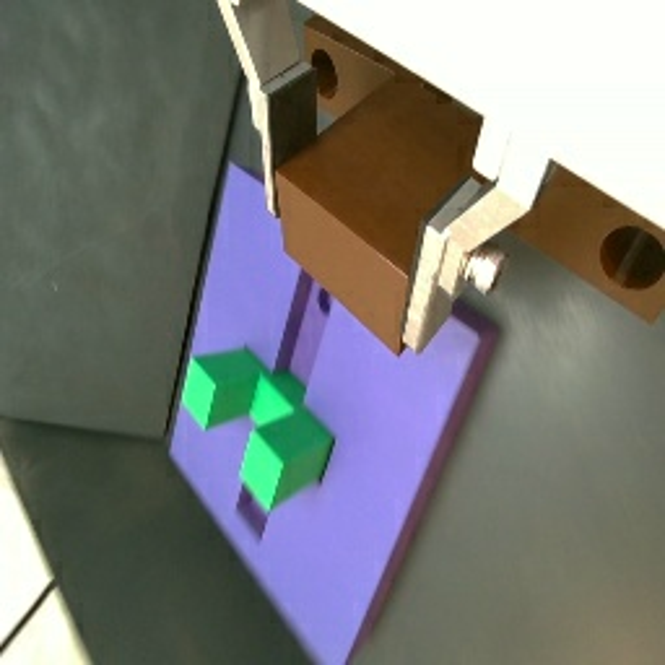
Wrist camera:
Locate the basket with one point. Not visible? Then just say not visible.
not visible
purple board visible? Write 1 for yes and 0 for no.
1
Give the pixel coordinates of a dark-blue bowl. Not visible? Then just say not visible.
not visible
